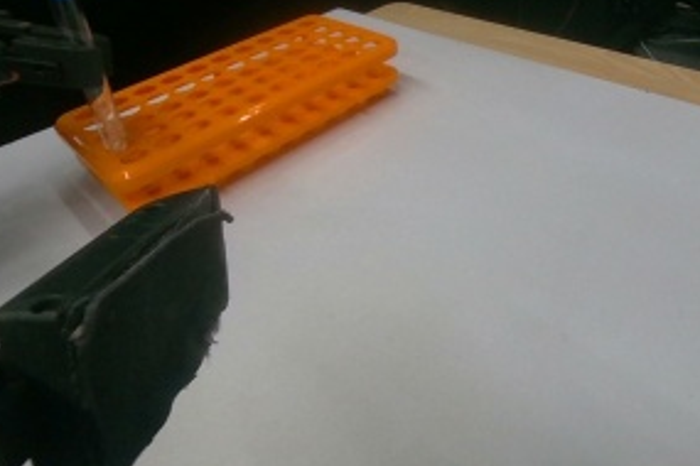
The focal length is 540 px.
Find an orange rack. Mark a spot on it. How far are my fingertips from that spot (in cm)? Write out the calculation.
Where the fingertips would meet: pixel (466, 209), depth ≈ 11.2 cm
Orange rack: pixel (224, 111), depth ≈ 37.9 cm
Ahead = object depth - fingertip depth = 37.9 - 11.2 = 26.7 cm
Right of the fingertips ≈ -15.0 cm
Down from the fingertips ≈ -5.4 cm
Distance = sqrt(ahead^2 + right^2 + down^2) = sqrt(26.7^2 + (-15.0)^2 + (-5.4)^2) = 31.1 cm
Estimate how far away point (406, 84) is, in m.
0.48
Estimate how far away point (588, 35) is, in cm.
162.1
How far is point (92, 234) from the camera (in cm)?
35.3
